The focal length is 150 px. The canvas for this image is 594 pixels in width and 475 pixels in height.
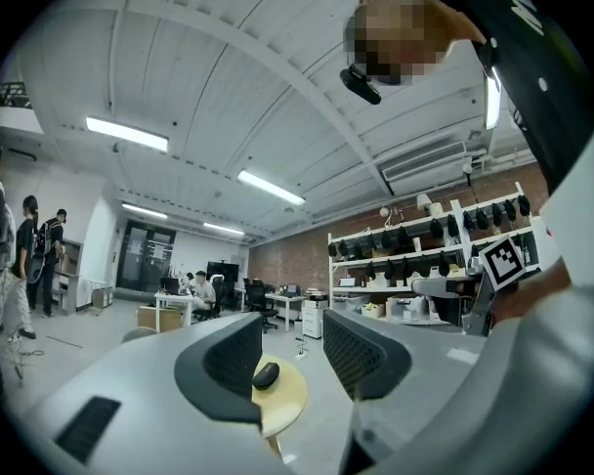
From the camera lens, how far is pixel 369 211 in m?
3.00

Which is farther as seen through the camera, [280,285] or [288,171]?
[280,285]

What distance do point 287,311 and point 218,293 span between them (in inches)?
64.87

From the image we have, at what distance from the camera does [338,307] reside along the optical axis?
7.147ft

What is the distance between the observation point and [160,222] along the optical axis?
394.4cm

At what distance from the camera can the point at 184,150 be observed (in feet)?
5.96

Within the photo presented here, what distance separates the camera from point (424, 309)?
141.2 cm

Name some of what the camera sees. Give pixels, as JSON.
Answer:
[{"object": "case", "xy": [266, 375]}]

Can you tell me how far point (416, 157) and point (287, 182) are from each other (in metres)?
2.26

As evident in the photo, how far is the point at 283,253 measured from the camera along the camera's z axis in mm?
4928

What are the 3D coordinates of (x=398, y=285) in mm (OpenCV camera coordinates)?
(1424, 686, 1791)

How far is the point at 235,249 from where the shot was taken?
18.996 ft

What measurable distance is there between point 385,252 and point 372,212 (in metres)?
1.22

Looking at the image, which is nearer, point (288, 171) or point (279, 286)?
point (288, 171)

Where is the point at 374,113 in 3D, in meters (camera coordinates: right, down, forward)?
(0.939, -1.500, 1.350)

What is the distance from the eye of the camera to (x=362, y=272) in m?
2.72

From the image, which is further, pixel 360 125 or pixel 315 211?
pixel 315 211

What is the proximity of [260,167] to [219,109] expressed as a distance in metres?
1.15
